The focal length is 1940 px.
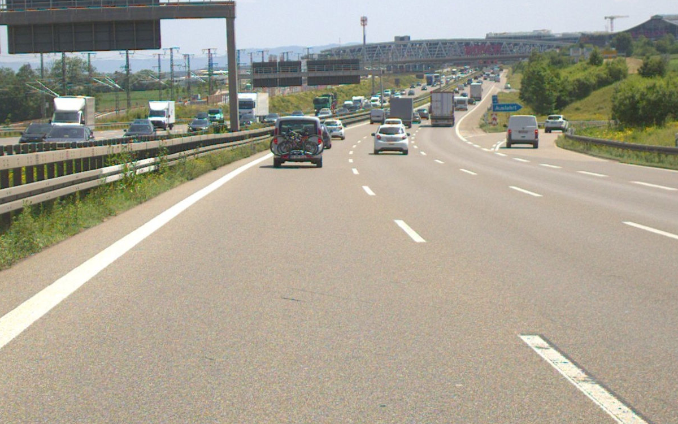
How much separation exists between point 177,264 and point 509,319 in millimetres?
6620

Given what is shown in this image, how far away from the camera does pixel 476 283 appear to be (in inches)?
776

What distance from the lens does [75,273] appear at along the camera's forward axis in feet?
66.7

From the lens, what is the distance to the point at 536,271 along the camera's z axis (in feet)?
70.3

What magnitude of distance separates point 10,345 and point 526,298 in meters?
6.03

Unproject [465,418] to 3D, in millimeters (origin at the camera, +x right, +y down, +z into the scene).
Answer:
(694, 1124, 10713)

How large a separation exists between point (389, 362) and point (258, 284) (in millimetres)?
6380

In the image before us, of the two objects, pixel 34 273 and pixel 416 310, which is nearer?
pixel 416 310

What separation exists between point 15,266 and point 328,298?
14.4 feet

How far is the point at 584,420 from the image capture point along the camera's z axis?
414 inches

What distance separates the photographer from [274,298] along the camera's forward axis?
1771cm

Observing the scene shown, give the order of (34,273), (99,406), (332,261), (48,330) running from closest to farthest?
(99,406) → (48,330) → (34,273) → (332,261)

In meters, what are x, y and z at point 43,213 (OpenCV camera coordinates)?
(-4.37, 0.03, 28.53)

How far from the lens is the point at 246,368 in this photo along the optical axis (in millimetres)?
12544

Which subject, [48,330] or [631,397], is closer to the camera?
[631,397]

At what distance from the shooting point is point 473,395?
11.5m

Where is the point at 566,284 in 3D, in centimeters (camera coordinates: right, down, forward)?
(230, 72, 1966)

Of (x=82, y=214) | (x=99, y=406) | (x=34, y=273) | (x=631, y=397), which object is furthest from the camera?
(x=82, y=214)

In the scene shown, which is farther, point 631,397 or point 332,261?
point 332,261

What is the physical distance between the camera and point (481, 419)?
34.6 feet

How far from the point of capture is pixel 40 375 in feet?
39.9

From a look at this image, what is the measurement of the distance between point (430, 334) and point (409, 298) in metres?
3.09

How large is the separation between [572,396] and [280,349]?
2880 millimetres
